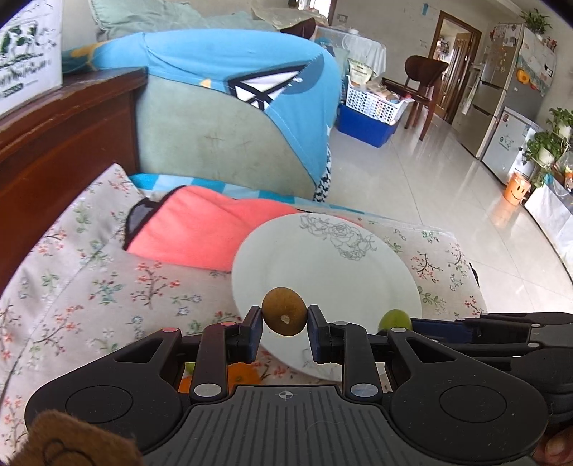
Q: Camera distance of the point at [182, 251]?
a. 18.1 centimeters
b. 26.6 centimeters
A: b
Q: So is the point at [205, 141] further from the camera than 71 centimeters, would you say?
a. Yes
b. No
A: b
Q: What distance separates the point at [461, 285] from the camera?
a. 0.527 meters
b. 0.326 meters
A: b
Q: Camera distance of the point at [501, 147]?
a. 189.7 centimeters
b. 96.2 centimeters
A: a
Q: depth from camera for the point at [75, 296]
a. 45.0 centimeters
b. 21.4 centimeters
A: b
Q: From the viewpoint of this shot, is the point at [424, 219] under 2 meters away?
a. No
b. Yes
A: b
